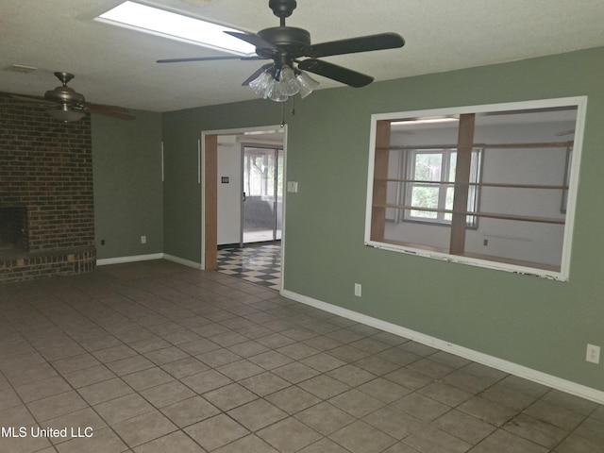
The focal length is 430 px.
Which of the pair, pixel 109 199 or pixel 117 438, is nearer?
pixel 117 438

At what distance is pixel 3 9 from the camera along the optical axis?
7.49 feet

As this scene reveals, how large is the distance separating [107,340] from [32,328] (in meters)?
0.75

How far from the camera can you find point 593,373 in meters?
2.77

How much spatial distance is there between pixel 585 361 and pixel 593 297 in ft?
1.41

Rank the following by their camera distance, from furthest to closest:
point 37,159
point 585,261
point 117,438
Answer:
1. point 37,159
2. point 585,261
3. point 117,438

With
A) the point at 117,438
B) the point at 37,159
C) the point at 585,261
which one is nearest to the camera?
the point at 117,438

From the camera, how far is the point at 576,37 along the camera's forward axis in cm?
246

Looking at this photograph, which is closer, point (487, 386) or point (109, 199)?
point (487, 386)

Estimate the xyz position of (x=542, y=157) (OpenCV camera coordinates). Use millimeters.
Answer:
(3190, -921, 5703)

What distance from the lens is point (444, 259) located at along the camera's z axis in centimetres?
346

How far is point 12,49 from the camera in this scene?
309 cm

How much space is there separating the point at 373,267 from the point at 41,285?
154 inches

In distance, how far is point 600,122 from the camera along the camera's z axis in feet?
8.69

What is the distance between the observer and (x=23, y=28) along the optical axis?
2607 mm

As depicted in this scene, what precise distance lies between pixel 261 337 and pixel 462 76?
263 centimetres

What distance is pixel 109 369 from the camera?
299 cm

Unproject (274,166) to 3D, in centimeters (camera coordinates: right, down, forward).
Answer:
(-52, -112, 802)

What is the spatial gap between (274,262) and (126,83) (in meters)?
3.36

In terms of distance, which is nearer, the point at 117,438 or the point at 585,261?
the point at 117,438

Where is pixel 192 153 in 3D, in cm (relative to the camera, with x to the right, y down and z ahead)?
(-154, -103, 607)

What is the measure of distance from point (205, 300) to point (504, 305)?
2944 millimetres

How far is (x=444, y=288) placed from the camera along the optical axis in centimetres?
348
